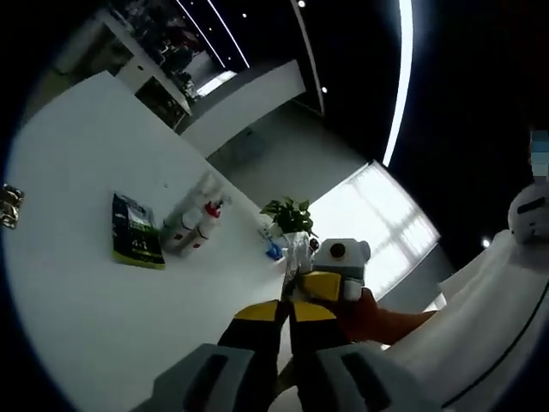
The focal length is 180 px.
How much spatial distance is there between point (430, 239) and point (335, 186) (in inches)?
68.25

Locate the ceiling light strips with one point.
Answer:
[401,77]

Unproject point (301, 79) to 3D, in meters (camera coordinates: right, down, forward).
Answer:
(0.312, -2.270, 2.343)

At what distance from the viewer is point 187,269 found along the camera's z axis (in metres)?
0.346

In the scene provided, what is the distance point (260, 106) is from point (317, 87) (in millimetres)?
1001

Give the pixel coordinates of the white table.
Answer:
(77,223)

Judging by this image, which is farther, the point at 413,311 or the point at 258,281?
the point at 413,311

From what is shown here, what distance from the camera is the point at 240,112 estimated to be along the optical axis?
2384mm

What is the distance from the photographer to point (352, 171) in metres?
2.669

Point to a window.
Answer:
(377,215)

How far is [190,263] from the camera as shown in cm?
36.8

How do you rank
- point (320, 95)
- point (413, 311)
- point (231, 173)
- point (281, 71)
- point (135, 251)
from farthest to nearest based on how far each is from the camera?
point (231, 173), point (320, 95), point (281, 71), point (413, 311), point (135, 251)

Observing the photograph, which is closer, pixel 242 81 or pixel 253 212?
pixel 253 212

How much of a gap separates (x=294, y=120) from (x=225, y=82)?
155.4cm

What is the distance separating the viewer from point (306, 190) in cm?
275.5

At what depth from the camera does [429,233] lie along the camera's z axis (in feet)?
6.787

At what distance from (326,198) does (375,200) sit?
2.481ft

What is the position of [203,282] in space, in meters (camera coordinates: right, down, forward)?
(-0.180, 0.150, 0.369)

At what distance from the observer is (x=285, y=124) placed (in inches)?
127.46

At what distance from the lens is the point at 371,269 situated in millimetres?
2203
